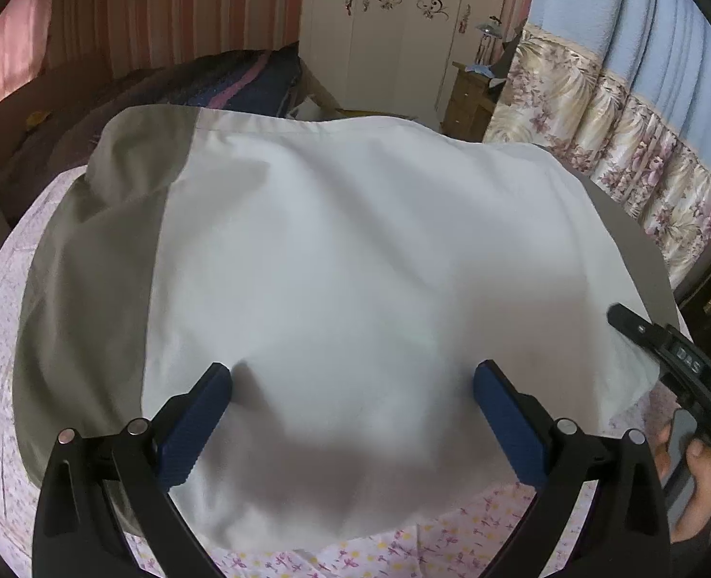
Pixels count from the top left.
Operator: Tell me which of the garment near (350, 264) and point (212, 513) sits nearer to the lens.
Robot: point (212, 513)
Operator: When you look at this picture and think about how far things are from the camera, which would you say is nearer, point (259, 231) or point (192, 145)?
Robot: point (259, 231)
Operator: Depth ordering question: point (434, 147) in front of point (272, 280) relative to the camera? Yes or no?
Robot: no
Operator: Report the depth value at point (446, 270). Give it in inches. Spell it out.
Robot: six inches
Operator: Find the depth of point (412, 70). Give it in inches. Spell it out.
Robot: seventy-five inches
